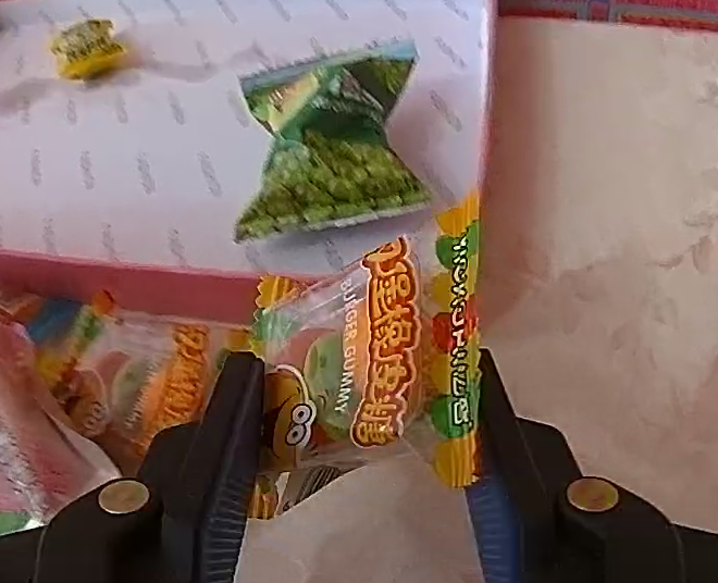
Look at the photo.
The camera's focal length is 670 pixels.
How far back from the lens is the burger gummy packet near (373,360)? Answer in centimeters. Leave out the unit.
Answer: 10.1
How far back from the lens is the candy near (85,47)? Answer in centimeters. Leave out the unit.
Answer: 26.1
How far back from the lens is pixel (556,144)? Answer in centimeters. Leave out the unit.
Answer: 22.0
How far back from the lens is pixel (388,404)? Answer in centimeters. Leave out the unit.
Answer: 9.6
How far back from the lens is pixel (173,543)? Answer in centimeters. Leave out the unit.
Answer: 7.6
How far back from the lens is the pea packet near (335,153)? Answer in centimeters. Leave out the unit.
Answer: 18.9
